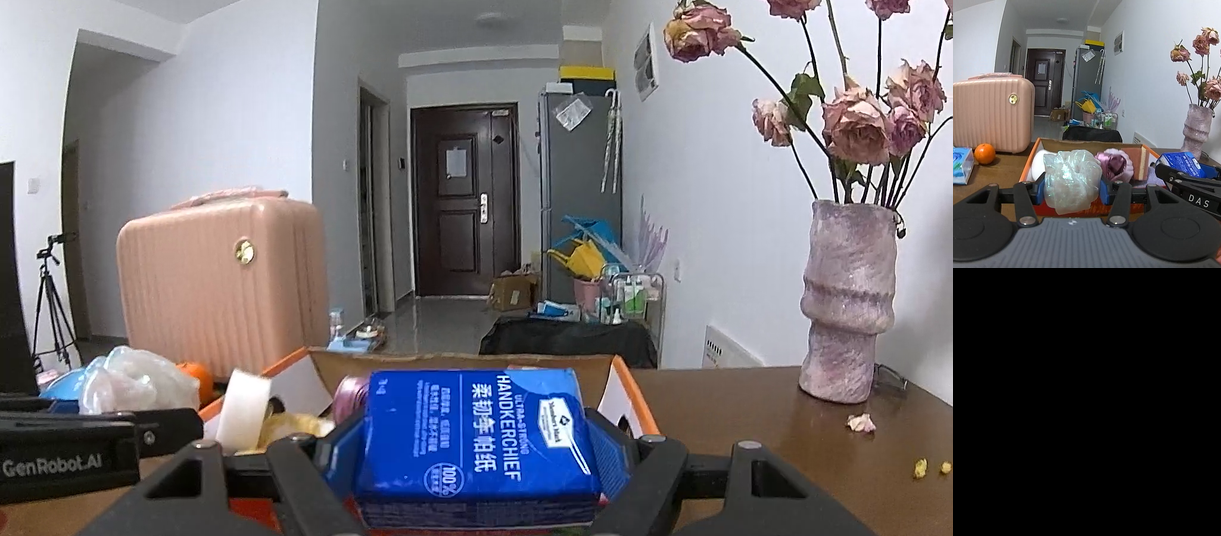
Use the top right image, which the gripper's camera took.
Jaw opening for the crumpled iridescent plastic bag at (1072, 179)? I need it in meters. 0.044 meters wide.
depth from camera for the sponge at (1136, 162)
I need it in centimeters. About 31.3 centimeters from the camera.
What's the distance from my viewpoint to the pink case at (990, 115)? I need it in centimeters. Roughly 40.3 centimeters.
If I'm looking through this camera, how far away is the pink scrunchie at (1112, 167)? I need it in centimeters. I'd estimate 27.1 centimeters.
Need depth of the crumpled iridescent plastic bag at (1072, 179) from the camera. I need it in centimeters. Estimated at 11.6 centimeters.
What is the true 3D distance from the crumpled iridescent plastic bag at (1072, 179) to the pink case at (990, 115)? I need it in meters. I'd say 0.390 meters.
